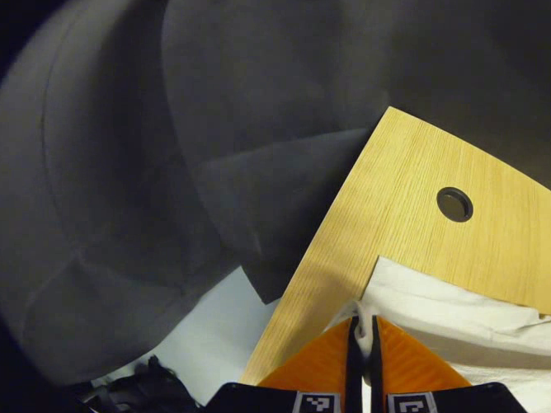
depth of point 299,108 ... 14.4 in.
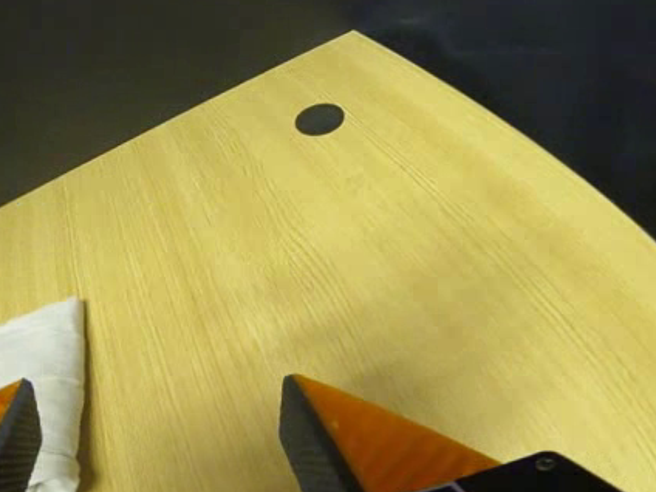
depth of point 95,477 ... 12.6 in.
